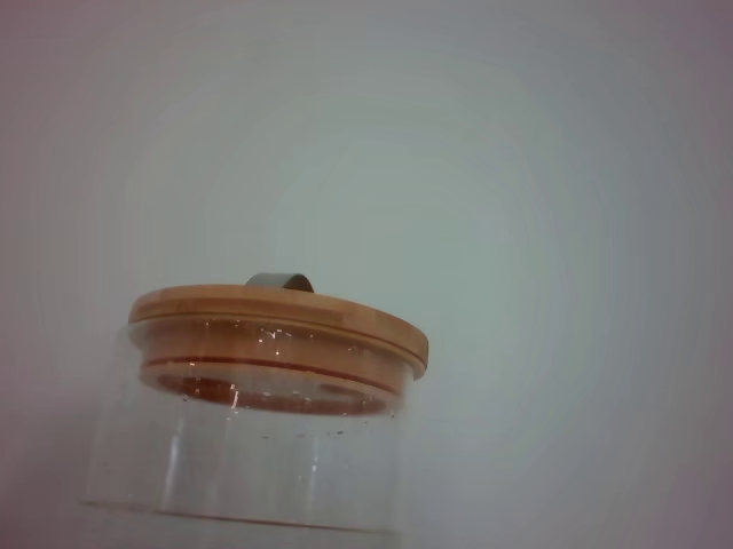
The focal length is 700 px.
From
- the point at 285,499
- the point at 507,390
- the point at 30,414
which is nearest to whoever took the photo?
the point at 285,499

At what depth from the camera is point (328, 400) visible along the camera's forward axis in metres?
0.319

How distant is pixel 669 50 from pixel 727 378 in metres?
0.308

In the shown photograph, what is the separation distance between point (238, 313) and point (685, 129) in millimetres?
534

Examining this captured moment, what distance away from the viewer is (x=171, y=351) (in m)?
0.284

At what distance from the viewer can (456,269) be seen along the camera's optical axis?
1.920 ft

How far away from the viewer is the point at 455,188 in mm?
594

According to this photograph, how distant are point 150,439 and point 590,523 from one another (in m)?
0.442

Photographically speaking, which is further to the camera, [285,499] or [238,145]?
[238,145]

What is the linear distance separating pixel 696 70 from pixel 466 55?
221mm

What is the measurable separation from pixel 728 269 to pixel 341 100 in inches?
15.53

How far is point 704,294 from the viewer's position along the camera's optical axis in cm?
65.2

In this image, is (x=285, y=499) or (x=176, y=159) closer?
(x=285, y=499)

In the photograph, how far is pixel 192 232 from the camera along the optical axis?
20.59 inches

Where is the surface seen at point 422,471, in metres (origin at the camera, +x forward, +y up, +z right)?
(0.549, -0.153, 0.050)

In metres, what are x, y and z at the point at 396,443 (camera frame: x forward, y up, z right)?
(0.556, -0.132, 0.030)

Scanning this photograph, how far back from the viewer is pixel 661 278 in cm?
64.2

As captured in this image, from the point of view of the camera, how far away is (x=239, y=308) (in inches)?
10.56

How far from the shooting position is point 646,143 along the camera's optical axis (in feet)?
2.105

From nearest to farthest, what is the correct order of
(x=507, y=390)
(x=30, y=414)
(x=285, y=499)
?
(x=285, y=499) → (x=30, y=414) → (x=507, y=390)

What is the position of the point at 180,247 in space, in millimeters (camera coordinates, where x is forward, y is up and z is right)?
(518, 22, -132)

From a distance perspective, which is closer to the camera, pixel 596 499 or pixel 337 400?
pixel 337 400

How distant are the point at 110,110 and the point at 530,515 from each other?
0.462 metres
